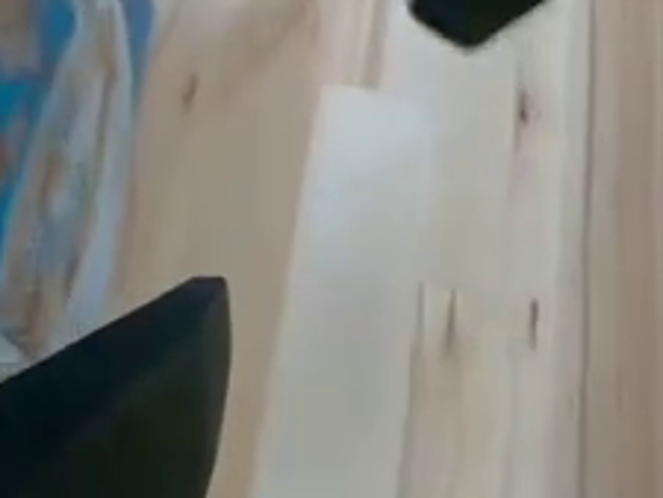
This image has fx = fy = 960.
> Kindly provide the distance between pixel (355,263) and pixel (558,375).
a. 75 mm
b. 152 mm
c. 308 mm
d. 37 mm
a
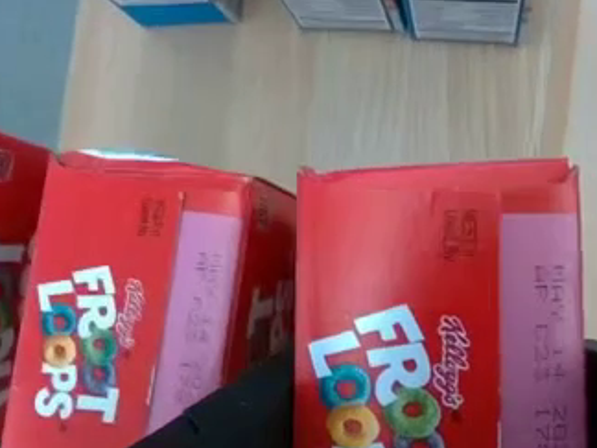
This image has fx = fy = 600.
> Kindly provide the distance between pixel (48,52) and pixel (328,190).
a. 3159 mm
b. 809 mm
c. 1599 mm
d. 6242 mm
c
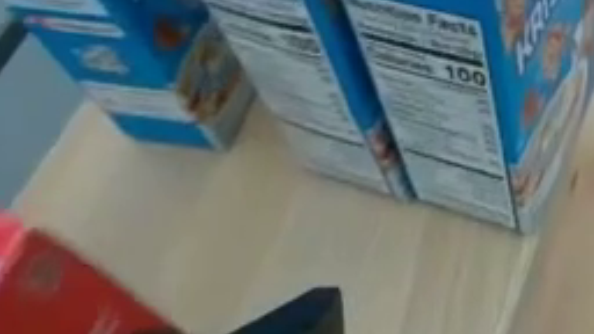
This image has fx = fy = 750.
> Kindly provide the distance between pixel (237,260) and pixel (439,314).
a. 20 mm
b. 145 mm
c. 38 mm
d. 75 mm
d
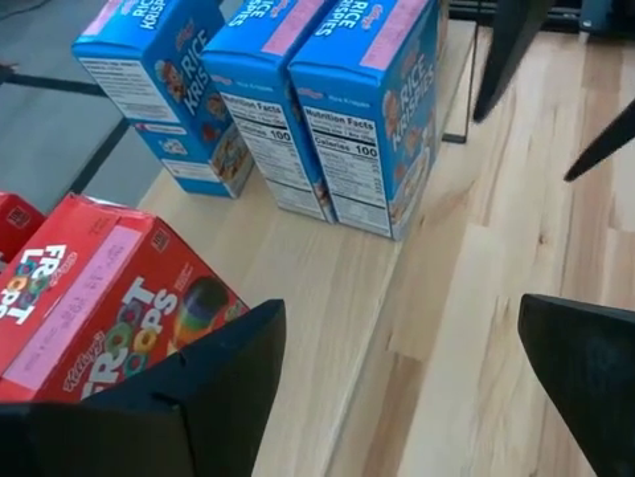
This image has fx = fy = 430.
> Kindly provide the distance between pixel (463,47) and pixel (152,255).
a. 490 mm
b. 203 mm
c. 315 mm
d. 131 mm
c
